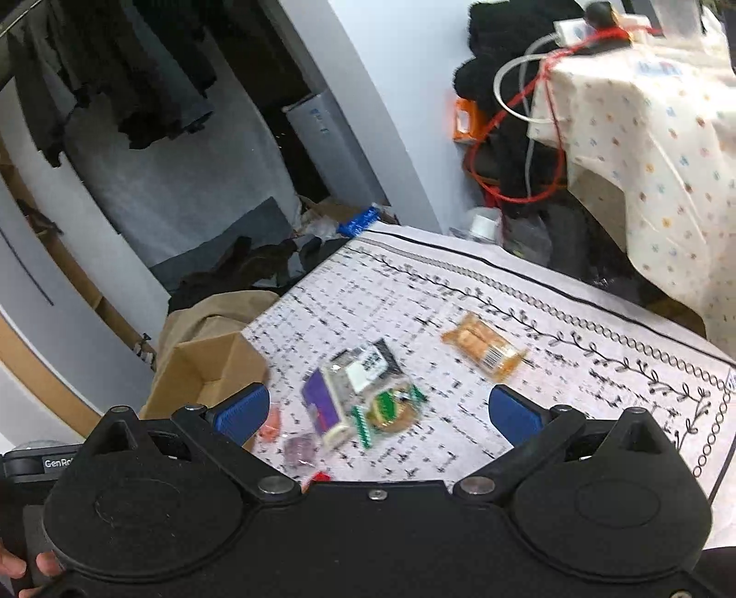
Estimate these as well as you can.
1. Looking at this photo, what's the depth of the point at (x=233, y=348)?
About 44.8 cm
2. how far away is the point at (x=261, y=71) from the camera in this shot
About 168.1 cm
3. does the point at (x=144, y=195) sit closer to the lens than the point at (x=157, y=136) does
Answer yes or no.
No
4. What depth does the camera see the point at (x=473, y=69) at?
About 71.4 cm
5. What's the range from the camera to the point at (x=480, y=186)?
About 90.2 cm
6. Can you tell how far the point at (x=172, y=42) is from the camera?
About 83.8 cm
